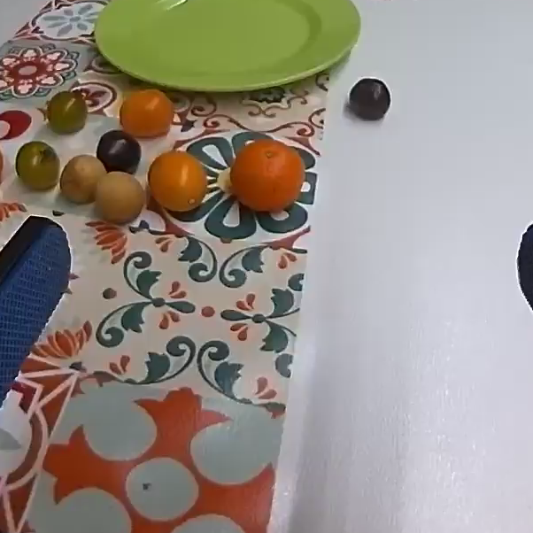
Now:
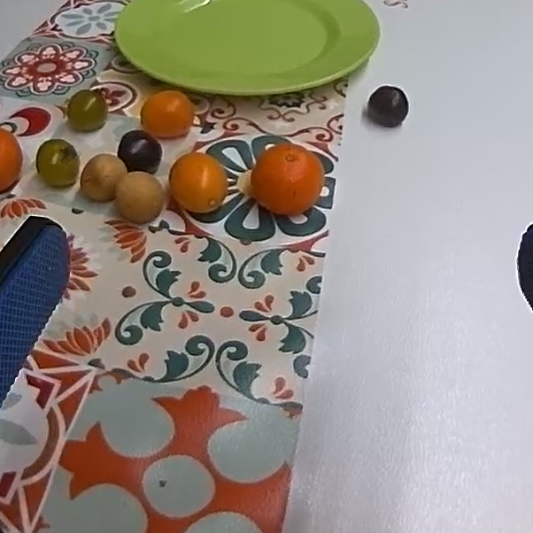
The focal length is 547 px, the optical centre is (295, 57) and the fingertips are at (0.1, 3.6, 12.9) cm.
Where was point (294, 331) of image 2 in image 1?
[276, 330]
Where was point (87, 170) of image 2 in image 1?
[66, 172]
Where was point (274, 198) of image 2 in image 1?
[253, 195]
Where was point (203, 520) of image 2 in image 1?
[187, 523]
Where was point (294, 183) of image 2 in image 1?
[273, 179]
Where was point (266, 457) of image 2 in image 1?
[249, 458]
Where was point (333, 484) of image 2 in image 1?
[319, 485]
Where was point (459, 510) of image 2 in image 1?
[450, 510]
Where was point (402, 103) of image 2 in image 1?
[384, 95]
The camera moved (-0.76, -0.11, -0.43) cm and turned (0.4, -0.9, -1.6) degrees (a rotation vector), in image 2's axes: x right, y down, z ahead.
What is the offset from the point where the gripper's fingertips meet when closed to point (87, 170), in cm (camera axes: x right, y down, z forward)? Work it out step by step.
Match in image 1: (66, 172)
Lens distortion: too large to triangulate
Depth ≈ 28.9 cm
Right of the camera ≈ -11.8 cm
Down from the camera ≈ 6.4 cm
Offset = (right, down, depth) - fingertips = (-11.8, 6.4, 28.9) - (0.1, 3.6, 12.9) = (-11.9, 2.8, 16.0) cm
Would closing now pinch that exact spot? no
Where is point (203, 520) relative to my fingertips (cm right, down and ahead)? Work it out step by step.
Match in image 1: (187, 523)
Lens distortion: too large to triangulate
Depth ≈ 14.9 cm
Right of the camera ≈ -3.5 cm
Down from the camera ≈ 17.5 cm
Offset = (right, down, depth) - fingertips = (-3.5, 17.5, 14.9) - (0.1, 3.6, 12.9) = (-3.6, 13.9, 2.0) cm
Would closing now pinch that exact spot? no
